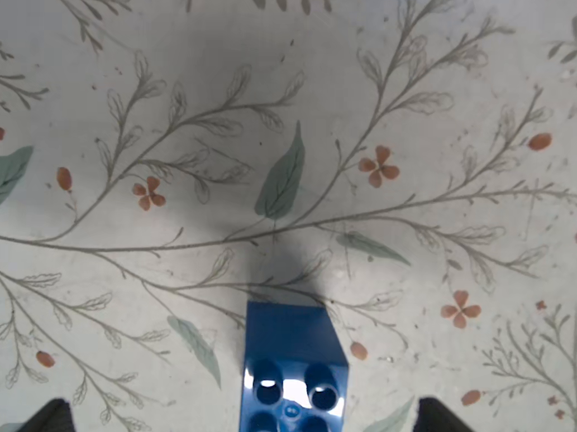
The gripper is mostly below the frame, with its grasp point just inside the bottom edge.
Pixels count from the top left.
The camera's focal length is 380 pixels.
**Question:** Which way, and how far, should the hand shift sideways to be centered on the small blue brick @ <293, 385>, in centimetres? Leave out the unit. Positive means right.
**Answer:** +1.6

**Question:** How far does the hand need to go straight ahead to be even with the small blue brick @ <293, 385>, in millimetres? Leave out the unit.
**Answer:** 16

